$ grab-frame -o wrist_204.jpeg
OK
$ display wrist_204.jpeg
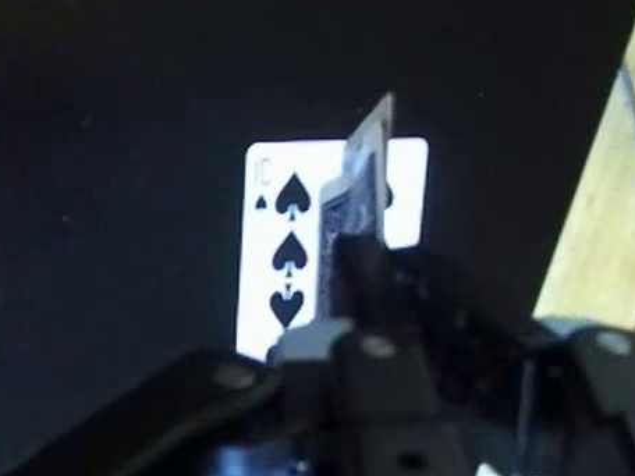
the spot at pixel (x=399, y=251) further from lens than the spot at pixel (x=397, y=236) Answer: no
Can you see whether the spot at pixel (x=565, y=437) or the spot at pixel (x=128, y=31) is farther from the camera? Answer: spot at pixel (x=128, y=31)
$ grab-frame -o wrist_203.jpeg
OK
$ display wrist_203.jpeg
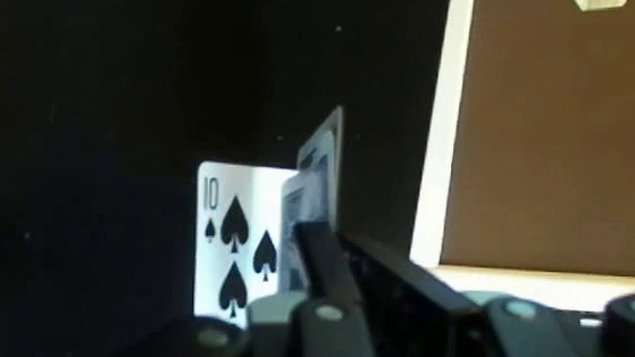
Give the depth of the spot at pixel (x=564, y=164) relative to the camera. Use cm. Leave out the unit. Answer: 85.6
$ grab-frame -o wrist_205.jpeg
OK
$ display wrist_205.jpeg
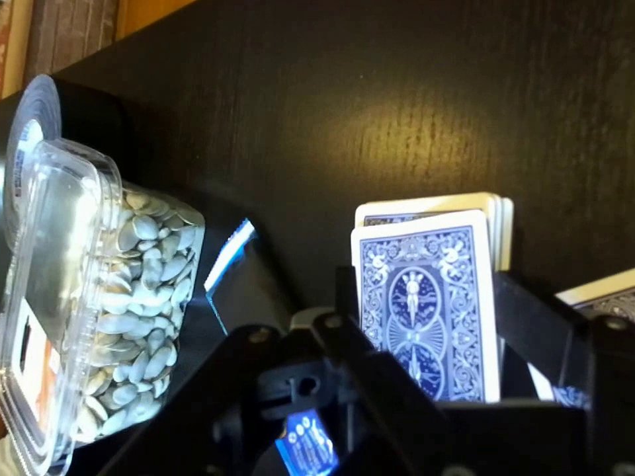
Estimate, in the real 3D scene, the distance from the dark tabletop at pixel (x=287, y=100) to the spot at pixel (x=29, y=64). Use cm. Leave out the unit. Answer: 244.2
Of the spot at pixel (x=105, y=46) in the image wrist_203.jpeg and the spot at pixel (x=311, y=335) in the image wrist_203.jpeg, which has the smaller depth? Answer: spot at pixel (x=311, y=335) in the image wrist_203.jpeg
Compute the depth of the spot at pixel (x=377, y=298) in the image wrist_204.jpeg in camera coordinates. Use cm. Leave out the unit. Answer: 14.5
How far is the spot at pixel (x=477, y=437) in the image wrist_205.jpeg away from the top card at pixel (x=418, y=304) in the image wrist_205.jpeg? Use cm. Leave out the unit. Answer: 10.0
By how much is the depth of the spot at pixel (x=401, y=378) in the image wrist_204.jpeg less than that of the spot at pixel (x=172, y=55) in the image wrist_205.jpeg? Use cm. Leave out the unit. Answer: 24.4
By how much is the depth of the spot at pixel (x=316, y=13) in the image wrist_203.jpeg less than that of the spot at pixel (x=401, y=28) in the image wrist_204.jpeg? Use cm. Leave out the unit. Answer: 4.9
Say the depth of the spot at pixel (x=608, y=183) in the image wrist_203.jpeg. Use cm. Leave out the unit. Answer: 83.6
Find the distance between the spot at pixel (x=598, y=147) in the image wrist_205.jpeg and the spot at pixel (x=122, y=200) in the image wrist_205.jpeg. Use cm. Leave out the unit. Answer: 23.0
